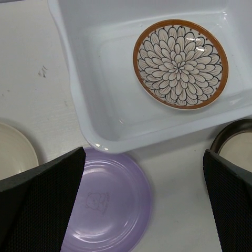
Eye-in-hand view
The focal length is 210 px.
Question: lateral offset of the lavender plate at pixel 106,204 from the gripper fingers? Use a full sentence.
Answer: The sideways correction needed to align the end effector with the lavender plate at pixel 106,204 is 7.5 centimetres to the left.

